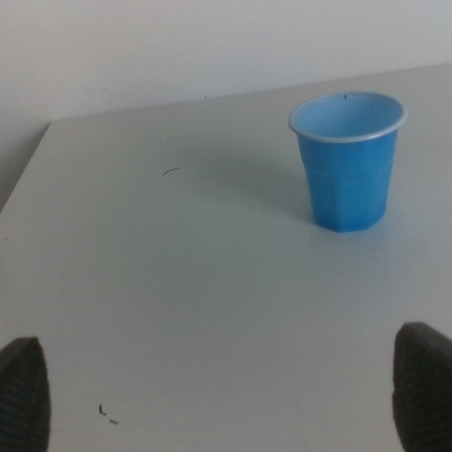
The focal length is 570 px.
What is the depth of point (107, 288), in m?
0.381
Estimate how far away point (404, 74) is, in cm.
60.9
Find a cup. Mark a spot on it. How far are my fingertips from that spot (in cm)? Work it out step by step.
Where the fingertips would meet: pixel (231, 365), depth ≈ 11.9 cm
Cup: pixel (345, 124), depth ≈ 39.3 cm
Forward = object depth − fingertip depth = 39.3 − 11.9 = 27.4 cm
Right of the fingertips ≈ 8.8 cm
Down from the fingertips ≈ -10.0 cm
Distance = √(forward² + right² + down²) = √(27.4² + 8.8² + (-10.0)²) = 30.5 cm
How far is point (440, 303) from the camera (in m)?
0.322
